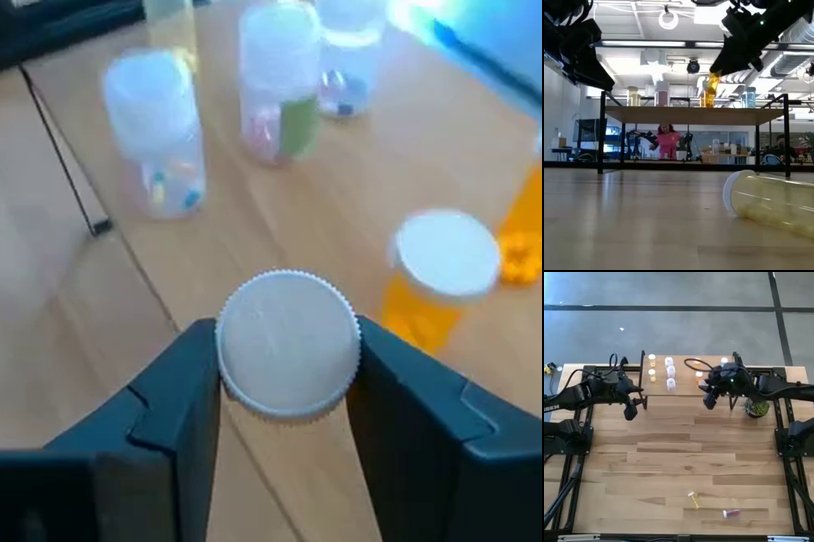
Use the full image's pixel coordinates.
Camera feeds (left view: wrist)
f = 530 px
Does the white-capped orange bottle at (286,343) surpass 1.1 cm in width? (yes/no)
yes
